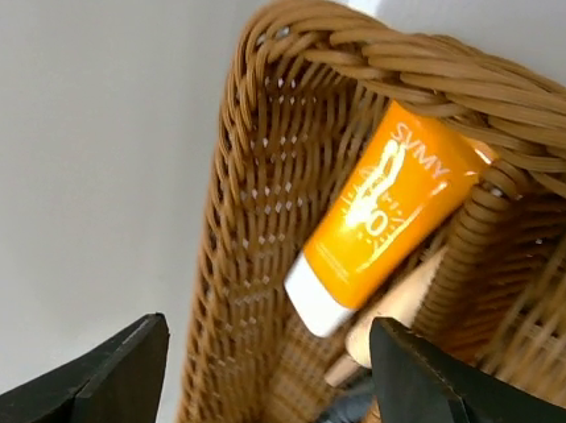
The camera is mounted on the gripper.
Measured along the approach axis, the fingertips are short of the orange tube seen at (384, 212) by 5 centimeters.
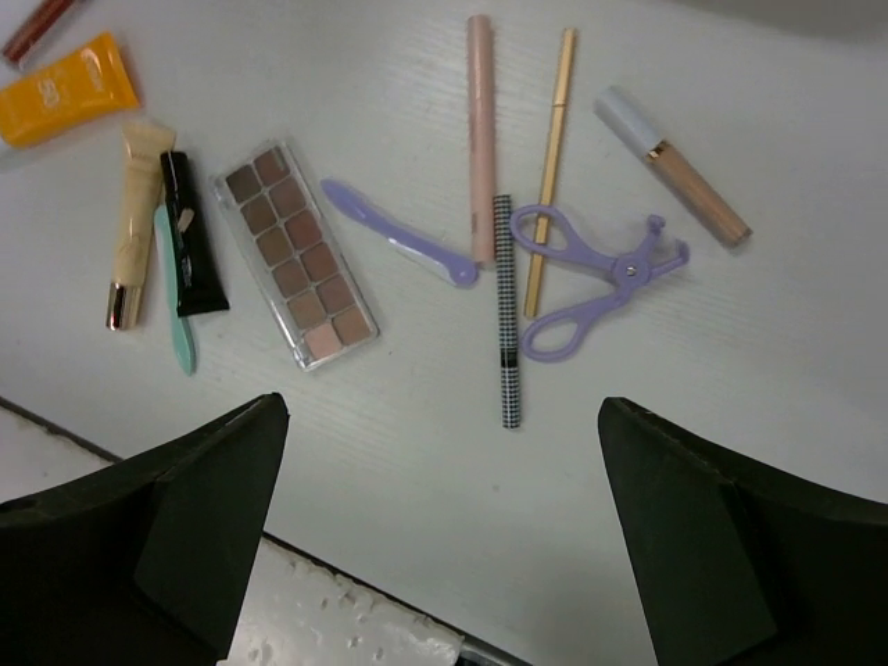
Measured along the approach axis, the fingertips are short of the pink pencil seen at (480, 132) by 19 centimeters.
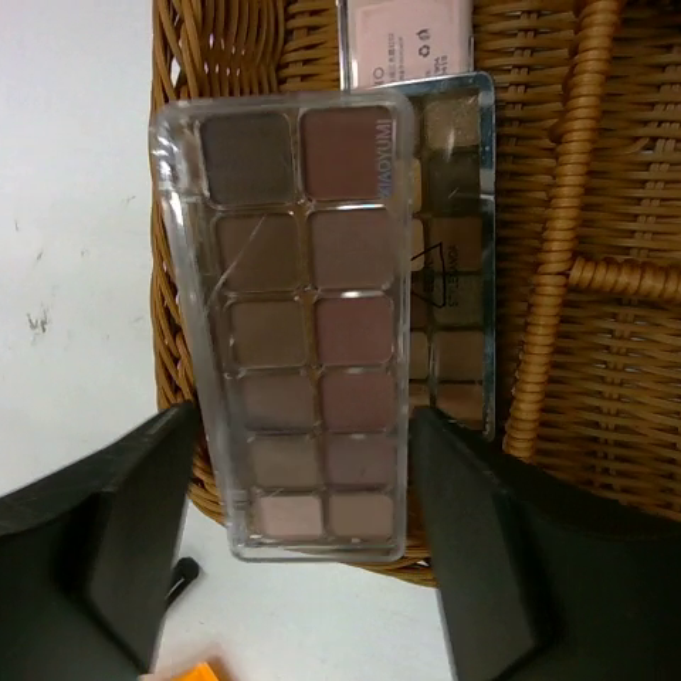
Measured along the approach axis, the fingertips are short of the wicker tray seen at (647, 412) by 3 centimeters.
